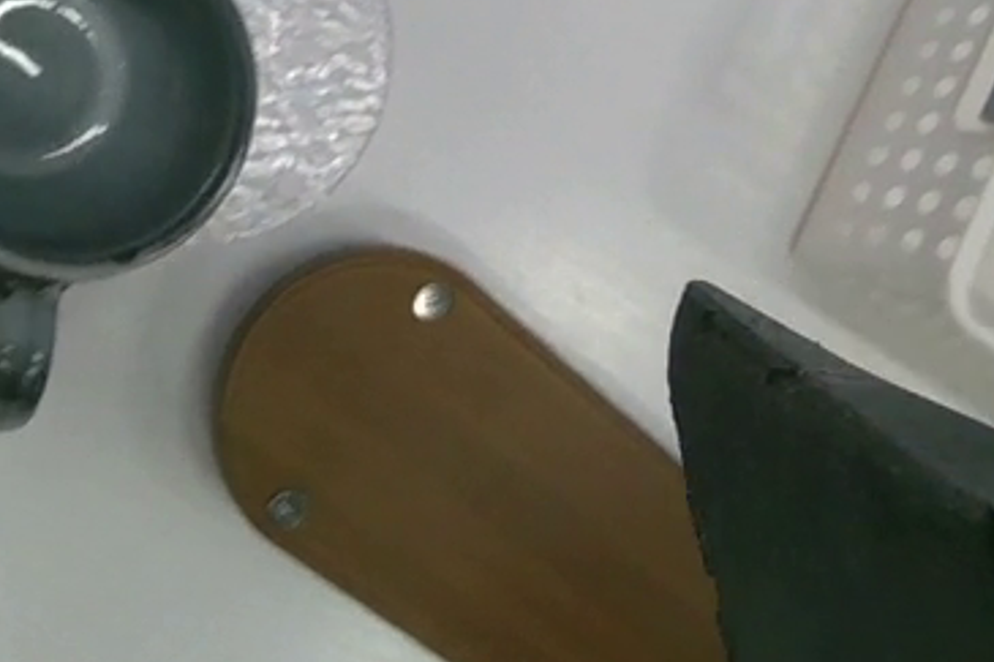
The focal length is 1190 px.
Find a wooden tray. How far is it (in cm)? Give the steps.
Location: (428, 459)
Opposite edges: (437, 651), (611, 407)
Apparent size = √((611 − 437)² + (651 − 407)²) = 300 px
Actual size ≈ 9.7 cm
Depth = focal length × actual size ÷ apparent size = 1190 × 9.7 ÷ 300 = 38.5 cm
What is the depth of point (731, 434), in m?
0.123
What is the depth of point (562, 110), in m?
0.404
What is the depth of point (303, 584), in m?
0.387
